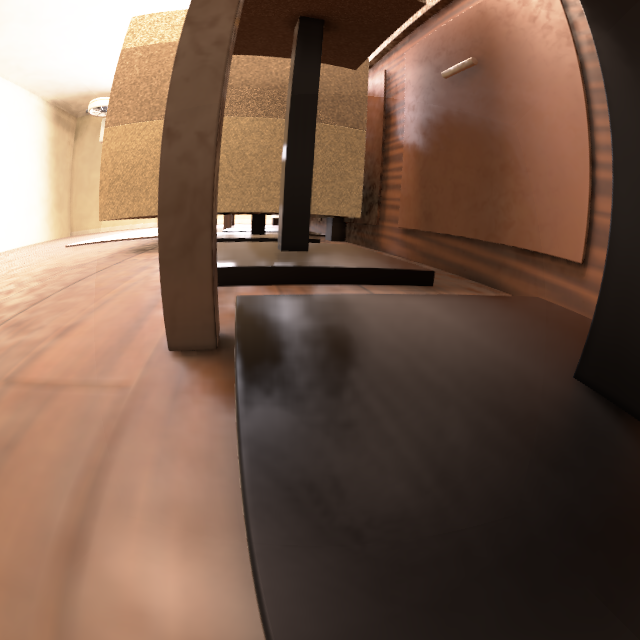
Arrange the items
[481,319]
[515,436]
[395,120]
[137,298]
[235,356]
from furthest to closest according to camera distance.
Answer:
[395,120]
[137,298]
[481,319]
[235,356]
[515,436]

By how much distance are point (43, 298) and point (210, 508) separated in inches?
18.42

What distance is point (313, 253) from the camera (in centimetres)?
58.0

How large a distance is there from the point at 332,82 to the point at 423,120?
0.364m

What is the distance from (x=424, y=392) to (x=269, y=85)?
103.5 centimetres

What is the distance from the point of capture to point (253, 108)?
0.743 m

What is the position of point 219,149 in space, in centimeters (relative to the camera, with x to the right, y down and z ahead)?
(-7.6, -12.9, 18.2)

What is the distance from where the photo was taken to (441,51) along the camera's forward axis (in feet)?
1.700

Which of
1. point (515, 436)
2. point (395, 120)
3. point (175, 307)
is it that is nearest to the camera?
point (515, 436)

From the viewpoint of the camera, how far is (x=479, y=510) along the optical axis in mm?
59

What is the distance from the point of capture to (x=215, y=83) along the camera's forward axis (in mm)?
142

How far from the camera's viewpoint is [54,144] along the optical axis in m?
3.056

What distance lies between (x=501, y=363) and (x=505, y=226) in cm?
48.7

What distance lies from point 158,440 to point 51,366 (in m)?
0.137

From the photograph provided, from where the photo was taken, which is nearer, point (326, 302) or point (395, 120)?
point (326, 302)

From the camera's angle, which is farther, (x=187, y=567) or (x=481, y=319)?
(x=481, y=319)

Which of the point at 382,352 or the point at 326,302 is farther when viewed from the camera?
the point at 326,302

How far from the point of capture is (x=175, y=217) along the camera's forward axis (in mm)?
169

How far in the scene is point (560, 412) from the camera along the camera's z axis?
98 millimetres

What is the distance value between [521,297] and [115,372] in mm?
474

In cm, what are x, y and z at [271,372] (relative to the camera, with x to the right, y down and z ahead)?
(-2.2, 2.4, 12.9)

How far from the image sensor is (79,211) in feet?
14.121

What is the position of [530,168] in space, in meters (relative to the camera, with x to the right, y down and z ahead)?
(0.404, -0.291, 0.394)
